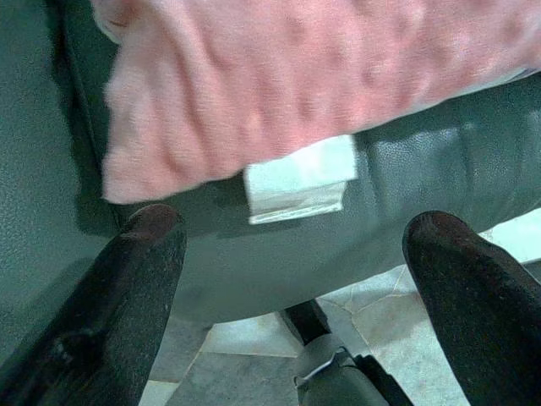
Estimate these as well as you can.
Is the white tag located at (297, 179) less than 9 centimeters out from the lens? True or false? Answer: false
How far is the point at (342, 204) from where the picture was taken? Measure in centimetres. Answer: 18.4 centimeters
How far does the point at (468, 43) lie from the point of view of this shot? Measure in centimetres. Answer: 11.4 centimeters
